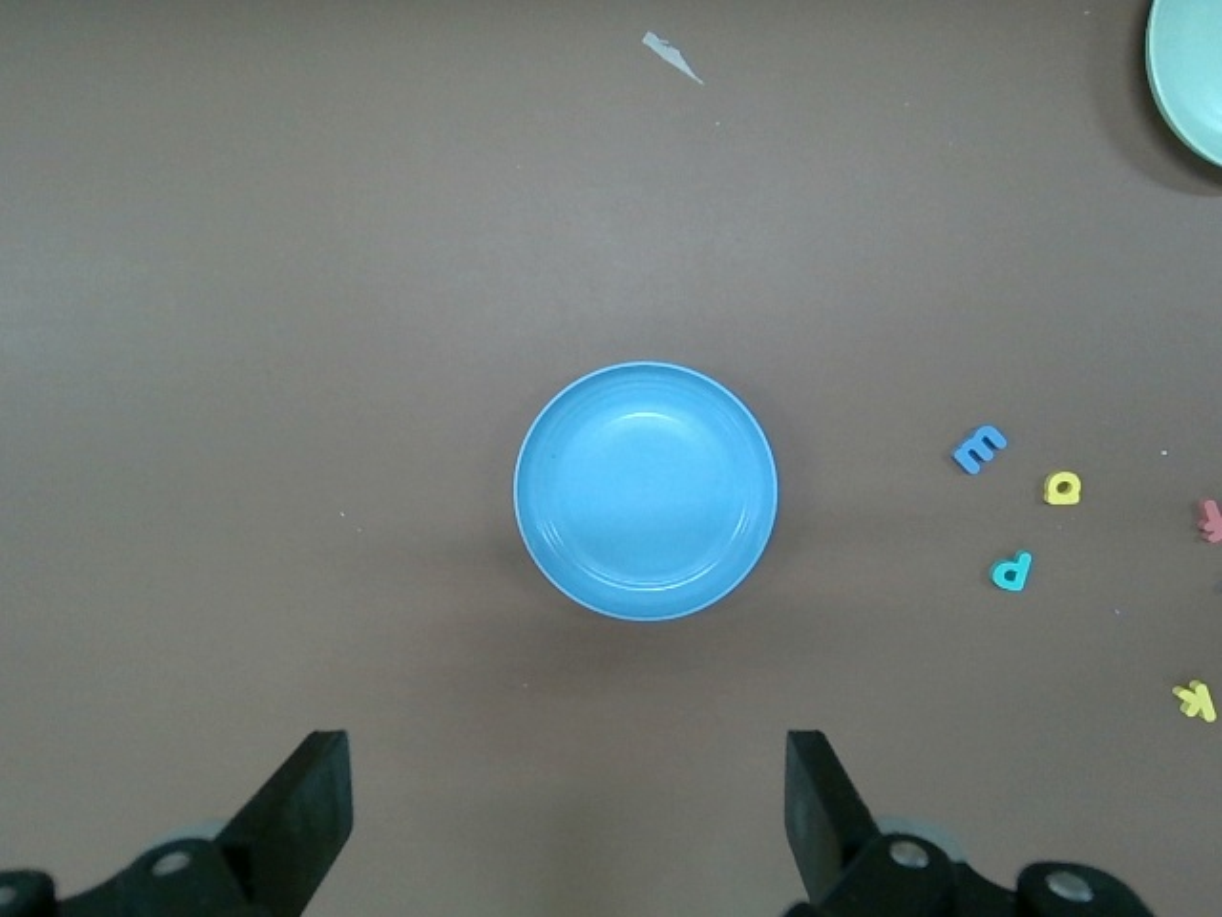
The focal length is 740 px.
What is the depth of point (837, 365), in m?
0.560
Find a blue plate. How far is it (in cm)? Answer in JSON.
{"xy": [646, 469], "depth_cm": 56.9}
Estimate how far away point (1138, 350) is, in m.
0.550
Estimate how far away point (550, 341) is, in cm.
56.5
